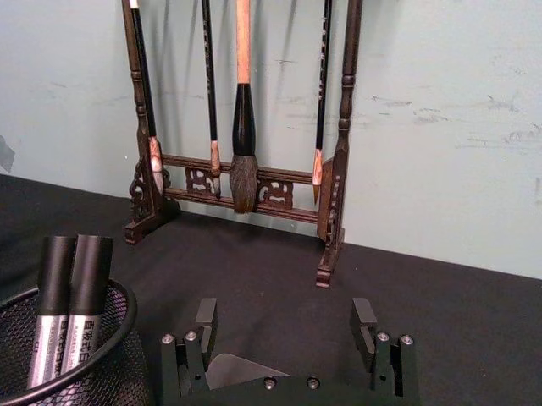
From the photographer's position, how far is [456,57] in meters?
0.311

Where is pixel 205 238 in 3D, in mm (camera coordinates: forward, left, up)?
(441, 84, -47)

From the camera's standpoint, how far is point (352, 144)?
1.247 feet

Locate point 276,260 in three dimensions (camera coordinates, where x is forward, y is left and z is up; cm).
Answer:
(39.5, -0.9, -6.7)

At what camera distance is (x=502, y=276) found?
0.358m

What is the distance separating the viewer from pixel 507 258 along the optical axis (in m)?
0.358

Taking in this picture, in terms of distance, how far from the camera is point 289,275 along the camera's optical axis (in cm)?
36.7

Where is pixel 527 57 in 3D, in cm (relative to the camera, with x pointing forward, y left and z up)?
(29.1, -22.7, 12.8)

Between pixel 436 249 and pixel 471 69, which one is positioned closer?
pixel 471 69

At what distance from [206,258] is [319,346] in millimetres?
178

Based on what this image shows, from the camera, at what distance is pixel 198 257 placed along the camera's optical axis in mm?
401

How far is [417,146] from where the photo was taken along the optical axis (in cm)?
35.4

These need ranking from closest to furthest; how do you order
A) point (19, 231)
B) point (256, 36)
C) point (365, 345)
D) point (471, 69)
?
point (365, 345), point (471, 69), point (256, 36), point (19, 231)

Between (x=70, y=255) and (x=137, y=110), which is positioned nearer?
(x=70, y=255)

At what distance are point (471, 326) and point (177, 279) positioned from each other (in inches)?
11.36

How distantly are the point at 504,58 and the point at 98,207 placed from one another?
558 millimetres

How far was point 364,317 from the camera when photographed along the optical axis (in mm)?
148

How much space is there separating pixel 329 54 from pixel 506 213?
0.816 ft

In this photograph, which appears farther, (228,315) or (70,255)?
(228,315)

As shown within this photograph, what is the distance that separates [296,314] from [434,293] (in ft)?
0.474

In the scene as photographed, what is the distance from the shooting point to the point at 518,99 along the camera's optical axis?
0.998 ft

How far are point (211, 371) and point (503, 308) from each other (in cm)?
27.5

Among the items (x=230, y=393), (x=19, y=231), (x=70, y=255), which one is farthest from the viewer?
(x=19, y=231)
